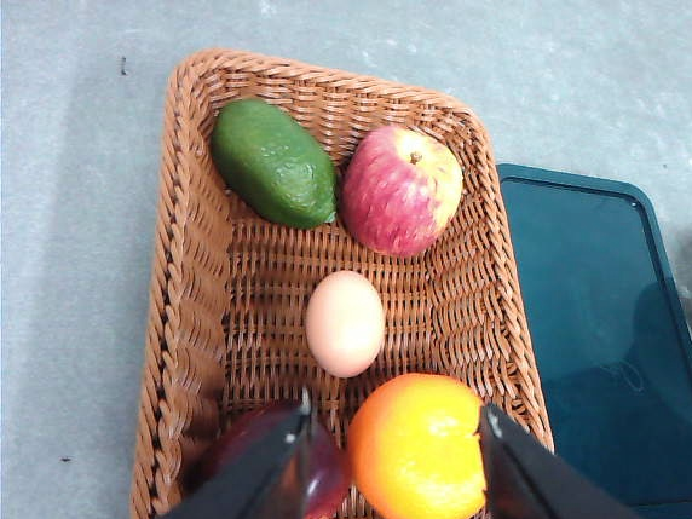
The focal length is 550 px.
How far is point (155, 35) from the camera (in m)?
0.39
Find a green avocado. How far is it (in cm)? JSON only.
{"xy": [270, 160], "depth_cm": 30.2}
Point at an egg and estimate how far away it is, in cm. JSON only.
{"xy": [345, 313], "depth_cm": 29.3}
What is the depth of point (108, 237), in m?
0.32
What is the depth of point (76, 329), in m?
0.29
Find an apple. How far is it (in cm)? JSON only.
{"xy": [402, 188], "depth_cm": 30.4}
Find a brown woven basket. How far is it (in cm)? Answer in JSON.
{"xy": [235, 278], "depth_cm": 32.2}
